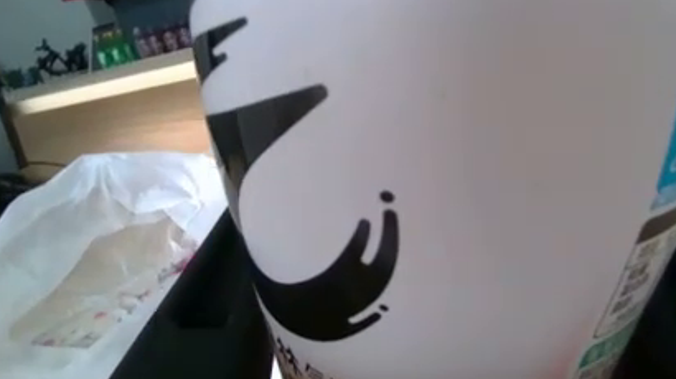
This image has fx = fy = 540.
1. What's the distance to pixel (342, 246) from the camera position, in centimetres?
6.5 centimetres
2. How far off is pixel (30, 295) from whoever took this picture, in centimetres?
54.5 centimetres
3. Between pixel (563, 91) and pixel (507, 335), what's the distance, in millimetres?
31 millimetres
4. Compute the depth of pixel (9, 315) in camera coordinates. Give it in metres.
0.519 metres
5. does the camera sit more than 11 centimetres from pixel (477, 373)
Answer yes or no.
no
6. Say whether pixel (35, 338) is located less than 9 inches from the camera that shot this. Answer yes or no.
no
